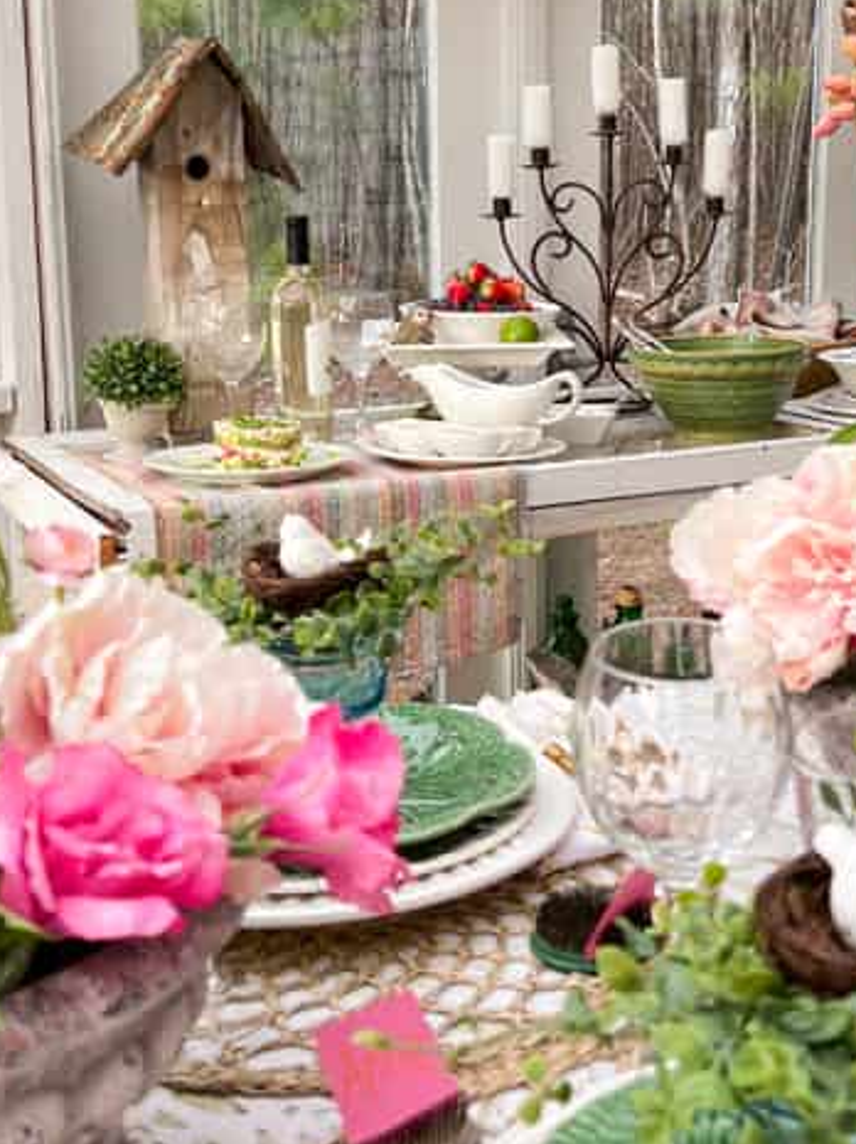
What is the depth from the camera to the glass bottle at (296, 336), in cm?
191.1
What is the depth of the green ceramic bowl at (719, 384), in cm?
194.0
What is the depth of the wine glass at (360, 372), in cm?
210.7
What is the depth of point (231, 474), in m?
1.72
